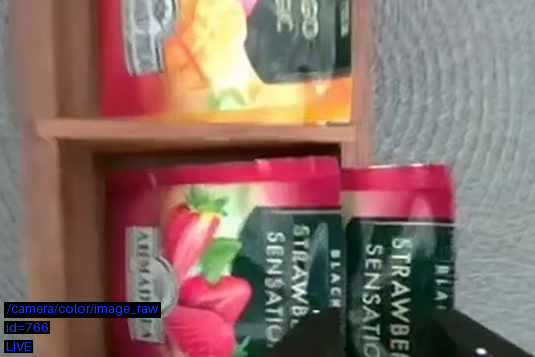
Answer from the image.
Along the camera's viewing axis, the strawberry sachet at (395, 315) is 11cm out.
